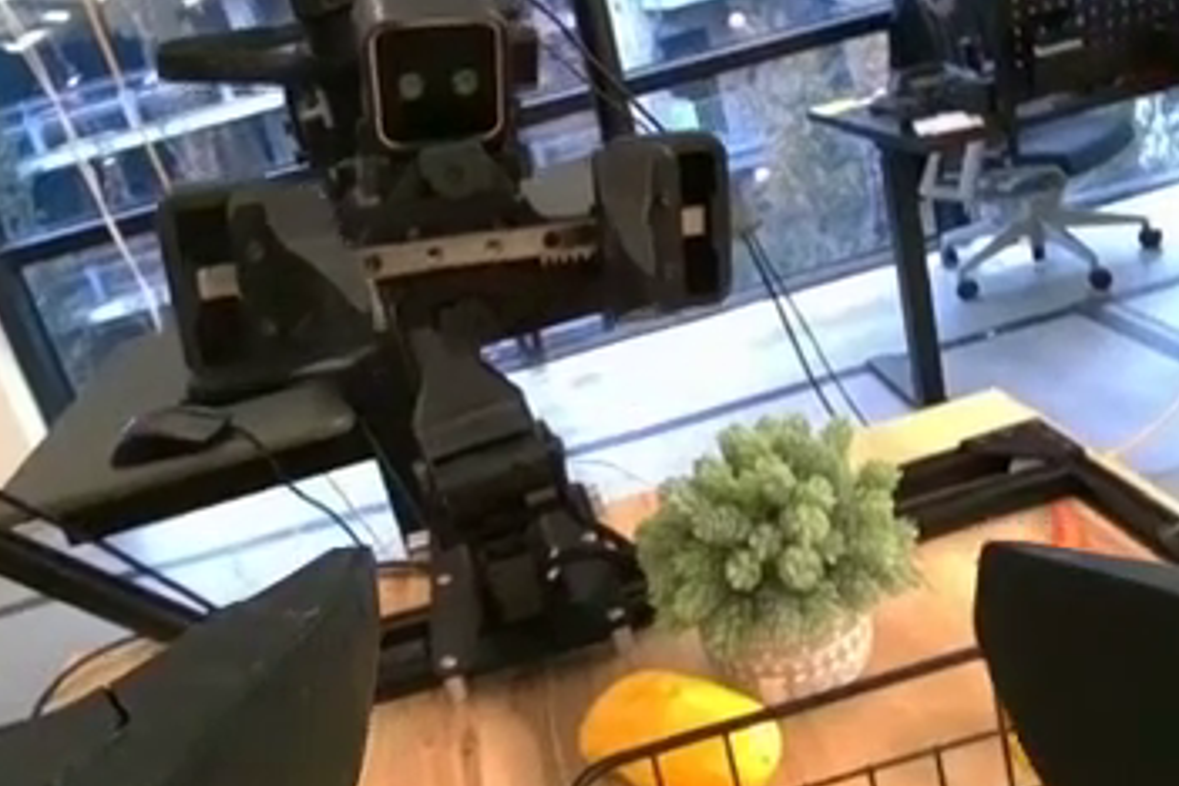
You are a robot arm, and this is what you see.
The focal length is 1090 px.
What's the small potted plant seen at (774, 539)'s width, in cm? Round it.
Just about 13cm.
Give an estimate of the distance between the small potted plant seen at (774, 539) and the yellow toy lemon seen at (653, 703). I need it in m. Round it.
I get 0.10m.
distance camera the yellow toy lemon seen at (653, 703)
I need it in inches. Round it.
21in.
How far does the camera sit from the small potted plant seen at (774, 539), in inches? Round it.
Roughly 21in from the viewpoint.
